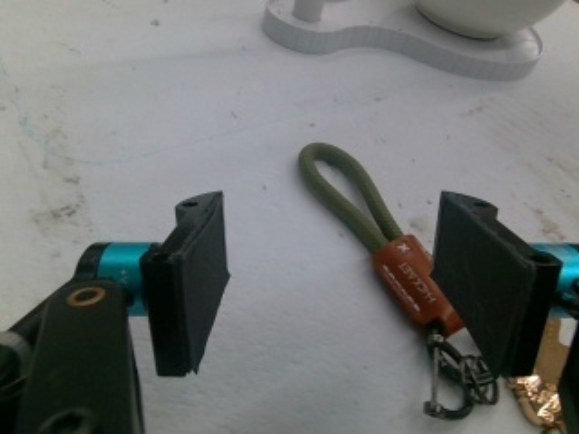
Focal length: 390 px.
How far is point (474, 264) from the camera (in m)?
0.089
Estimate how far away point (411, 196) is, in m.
0.193
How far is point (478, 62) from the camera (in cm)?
28.6
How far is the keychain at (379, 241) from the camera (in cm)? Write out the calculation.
Physical size: about 12.5 cm
Opposite edges: (329, 144), (468, 412)
Size in pixels = sqrt((468 - 329)^2 + (412 - 144)^2) = 302 px
Distance from the camera = focal length * physical size / size in pixels = 390 * 12.5 / 302 = 16.1 cm
